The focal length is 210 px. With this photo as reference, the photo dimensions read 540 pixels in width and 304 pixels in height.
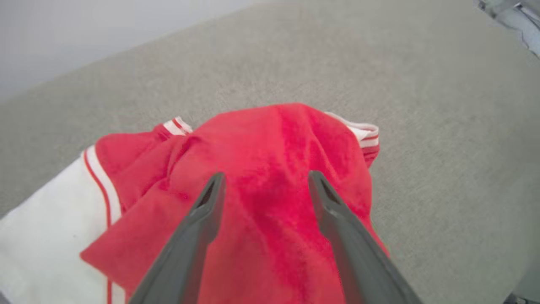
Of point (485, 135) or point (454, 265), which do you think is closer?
point (454, 265)

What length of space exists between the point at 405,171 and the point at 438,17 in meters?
0.323

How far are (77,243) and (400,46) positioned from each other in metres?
0.436

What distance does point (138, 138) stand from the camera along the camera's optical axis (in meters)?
0.192

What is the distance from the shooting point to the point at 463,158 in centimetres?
23.6

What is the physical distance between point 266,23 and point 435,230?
1.079 ft

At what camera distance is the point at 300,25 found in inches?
11.78

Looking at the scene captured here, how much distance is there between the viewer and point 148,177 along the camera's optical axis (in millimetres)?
174

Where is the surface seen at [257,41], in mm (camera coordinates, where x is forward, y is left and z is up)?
(278, 16, 141)

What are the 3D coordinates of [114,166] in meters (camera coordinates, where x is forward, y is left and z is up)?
(0.182, 0.137, -0.018)

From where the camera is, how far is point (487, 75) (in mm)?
295

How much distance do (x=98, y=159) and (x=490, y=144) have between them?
1.432 feet

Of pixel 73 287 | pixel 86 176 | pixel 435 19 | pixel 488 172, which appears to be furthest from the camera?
pixel 435 19

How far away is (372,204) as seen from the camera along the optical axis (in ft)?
0.665

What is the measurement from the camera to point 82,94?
232mm

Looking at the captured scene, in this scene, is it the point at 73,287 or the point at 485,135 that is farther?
the point at 485,135

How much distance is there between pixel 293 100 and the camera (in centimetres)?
23.6

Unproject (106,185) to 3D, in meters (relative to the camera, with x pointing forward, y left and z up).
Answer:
(0.182, 0.145, -0.035)

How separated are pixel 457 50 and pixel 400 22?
0.096m

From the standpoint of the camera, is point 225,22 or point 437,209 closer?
point 437,209

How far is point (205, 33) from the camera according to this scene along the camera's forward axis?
0.284 m

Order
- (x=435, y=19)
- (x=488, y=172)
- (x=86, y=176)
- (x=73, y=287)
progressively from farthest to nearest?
(x=435, y=19)
(x=488, y=172)
(x=86, y=176)
(x=73, y=287)

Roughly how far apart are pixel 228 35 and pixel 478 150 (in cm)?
35.1
